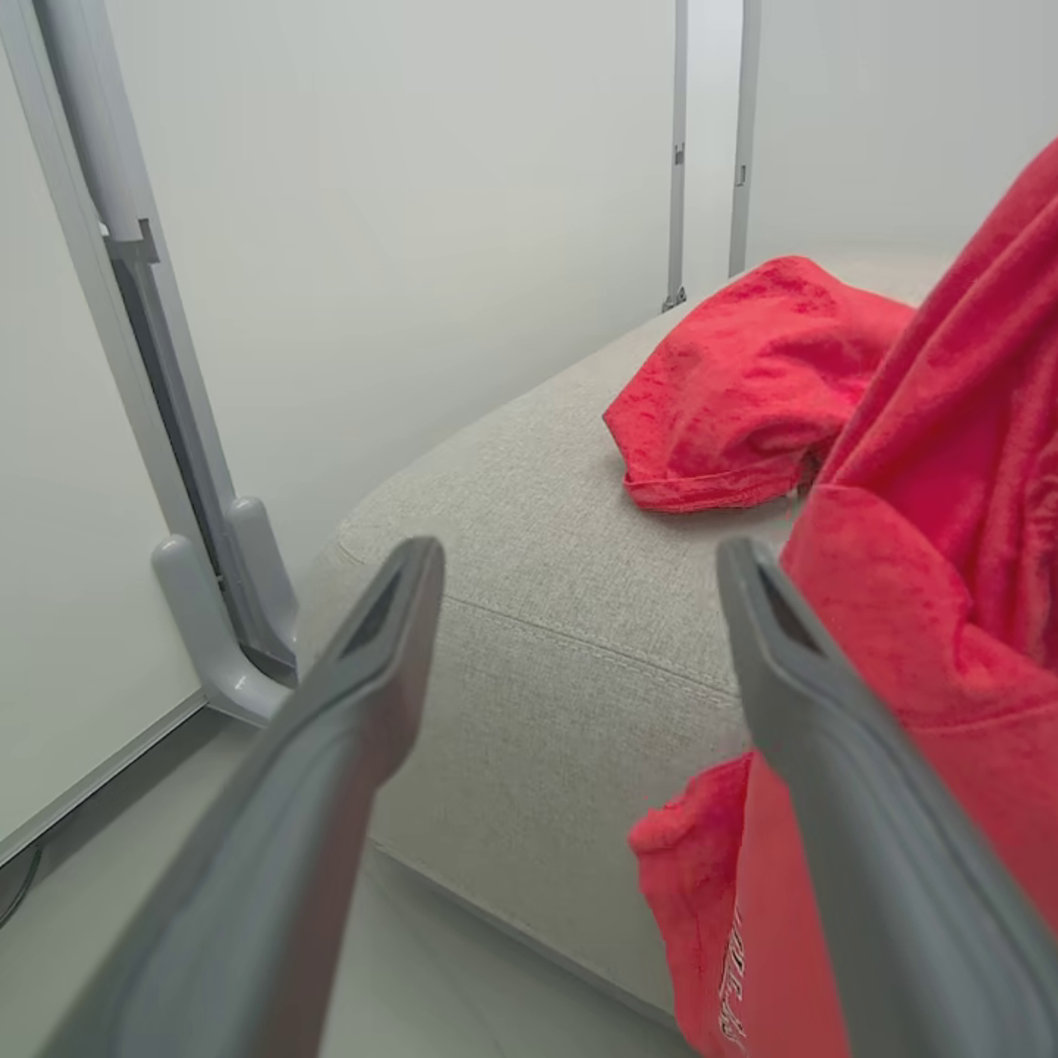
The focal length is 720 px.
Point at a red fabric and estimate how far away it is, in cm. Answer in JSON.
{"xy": [722, 420], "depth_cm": 37.0}
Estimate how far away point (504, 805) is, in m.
0.396
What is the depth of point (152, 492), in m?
0.626
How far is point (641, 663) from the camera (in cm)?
34.4
